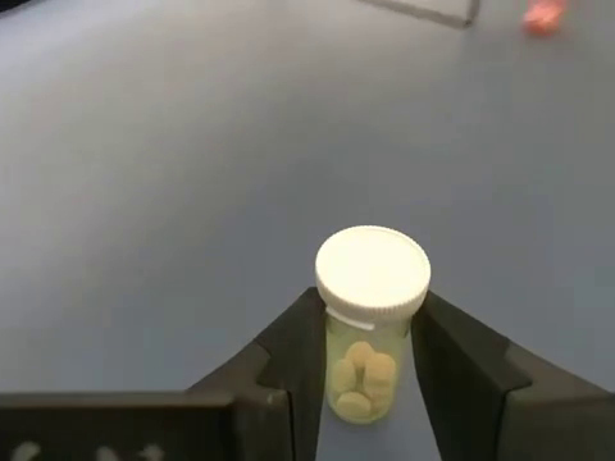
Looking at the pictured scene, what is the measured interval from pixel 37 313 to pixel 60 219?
5.1 cm

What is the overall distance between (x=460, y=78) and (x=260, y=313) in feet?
0.66

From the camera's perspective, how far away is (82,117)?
10.15 inches

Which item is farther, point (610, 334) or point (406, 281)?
point (610, 334)

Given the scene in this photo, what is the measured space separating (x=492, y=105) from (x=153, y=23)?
26.2cm

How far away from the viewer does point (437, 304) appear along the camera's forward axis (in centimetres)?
9.3

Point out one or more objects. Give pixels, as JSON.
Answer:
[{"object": "small clear bottle", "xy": [369, 319]}]

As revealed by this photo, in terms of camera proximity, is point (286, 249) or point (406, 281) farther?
point (286, 249)

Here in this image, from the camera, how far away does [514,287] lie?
165mm

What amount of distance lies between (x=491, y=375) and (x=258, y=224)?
14.6 cm

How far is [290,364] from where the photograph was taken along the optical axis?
67 mm

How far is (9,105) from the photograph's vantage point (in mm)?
270

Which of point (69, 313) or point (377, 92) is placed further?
point (377, 92)

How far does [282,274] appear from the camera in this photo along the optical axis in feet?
0.58

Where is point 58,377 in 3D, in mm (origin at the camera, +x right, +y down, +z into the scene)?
(-91, 54, 155)

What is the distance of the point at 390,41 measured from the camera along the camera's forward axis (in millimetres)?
295

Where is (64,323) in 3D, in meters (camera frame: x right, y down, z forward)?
(-0.096, 0.037, 0.169)

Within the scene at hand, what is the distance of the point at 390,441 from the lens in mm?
133
